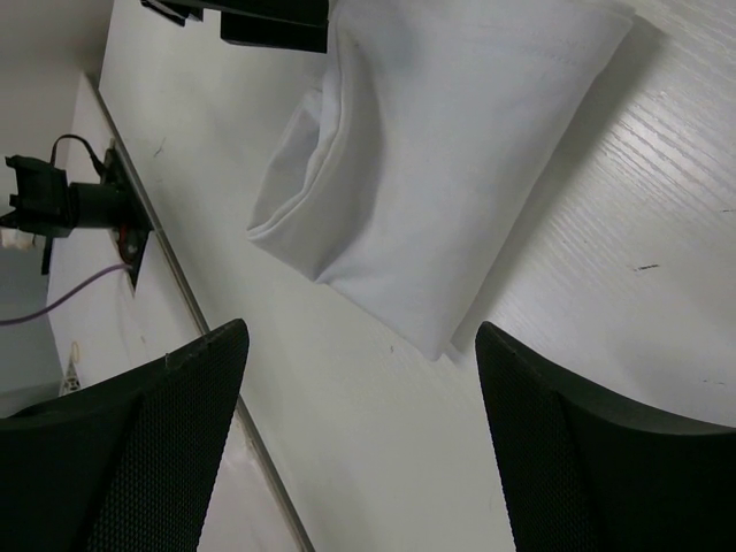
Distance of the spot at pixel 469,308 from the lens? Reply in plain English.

The camera is separated from the spot at pixel 469,308 by 257 mm.

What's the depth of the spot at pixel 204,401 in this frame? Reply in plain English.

The distance from the camera to the spot at pixel 204,401 is 112 mm.

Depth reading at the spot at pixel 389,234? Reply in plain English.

The spot at pixel 389,234 lies at roughly 249 mm from the camera.

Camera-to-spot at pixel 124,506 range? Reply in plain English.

In this image, the depth of the spot at pixel 124,506 is roughly 78 mm.

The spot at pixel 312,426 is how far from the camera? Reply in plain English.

In camera coordinates, the spot at pixel 312,426 has a depth of 367 mm.

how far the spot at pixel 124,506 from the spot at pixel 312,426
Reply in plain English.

The actual distance between the spot at pixel 124,506 and the spot at pixel 312,426 is close to 301 mm.

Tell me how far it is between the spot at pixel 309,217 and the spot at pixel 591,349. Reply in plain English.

Straight-line distance, the spot at pixel 309,217 to the spot at pixel 591,349: 156 mm.

